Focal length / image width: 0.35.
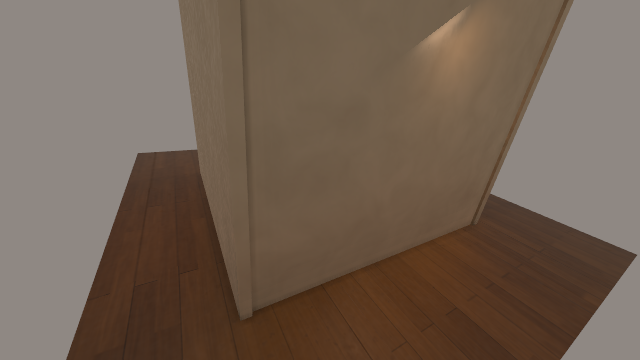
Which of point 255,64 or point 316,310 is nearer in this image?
point 255,64

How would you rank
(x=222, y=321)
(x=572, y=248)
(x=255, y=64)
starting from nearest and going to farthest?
(x=255, y=64) < (x=222, y=321) < (x=572, y=248)

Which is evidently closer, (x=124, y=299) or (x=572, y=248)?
(x=124, y=299)

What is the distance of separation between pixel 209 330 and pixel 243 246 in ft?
2.134

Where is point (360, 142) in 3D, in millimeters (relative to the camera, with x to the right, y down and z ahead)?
(259, -240, 1500)

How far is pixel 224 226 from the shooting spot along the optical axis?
1.646 m

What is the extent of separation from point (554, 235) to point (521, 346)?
205.8cm

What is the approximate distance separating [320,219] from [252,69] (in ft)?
3.247

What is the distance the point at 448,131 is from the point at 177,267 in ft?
8.136

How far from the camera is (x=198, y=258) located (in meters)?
2.025

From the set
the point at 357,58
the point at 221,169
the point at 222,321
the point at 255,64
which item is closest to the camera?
the point at 255,64

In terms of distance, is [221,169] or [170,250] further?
[170,250]

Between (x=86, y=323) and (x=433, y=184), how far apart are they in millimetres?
2710

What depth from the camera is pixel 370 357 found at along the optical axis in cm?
142.7

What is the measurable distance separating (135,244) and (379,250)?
2.196 m

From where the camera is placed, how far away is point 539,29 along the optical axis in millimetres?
1994

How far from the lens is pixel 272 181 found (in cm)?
129.5

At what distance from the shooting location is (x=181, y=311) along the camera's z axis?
5.192 ft

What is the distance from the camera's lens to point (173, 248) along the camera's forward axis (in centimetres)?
210.6

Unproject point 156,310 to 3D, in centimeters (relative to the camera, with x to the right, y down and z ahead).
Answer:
(-109.5, 87.4, 157.3)

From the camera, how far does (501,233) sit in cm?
281.6

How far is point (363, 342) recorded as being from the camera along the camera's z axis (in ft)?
4.936

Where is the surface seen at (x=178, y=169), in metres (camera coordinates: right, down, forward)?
(-2.197, -0.163, 3.647)
